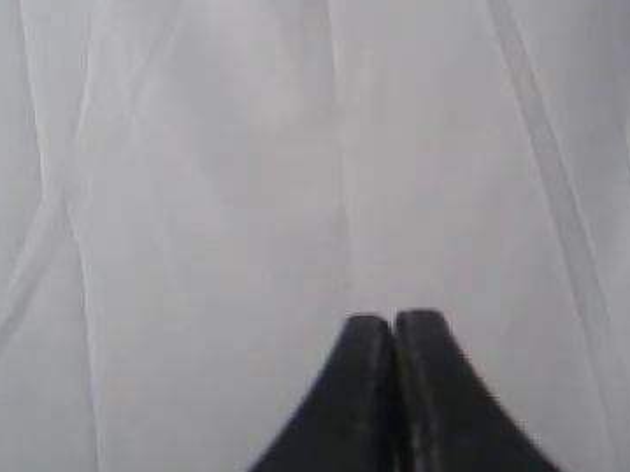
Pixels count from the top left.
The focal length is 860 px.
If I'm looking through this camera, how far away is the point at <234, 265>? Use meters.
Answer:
The camera is 0.698 m from the point at <234, 265>.
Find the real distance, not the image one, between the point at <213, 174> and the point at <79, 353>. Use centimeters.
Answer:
roughly 18.3 cm
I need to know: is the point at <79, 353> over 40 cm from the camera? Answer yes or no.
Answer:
yes
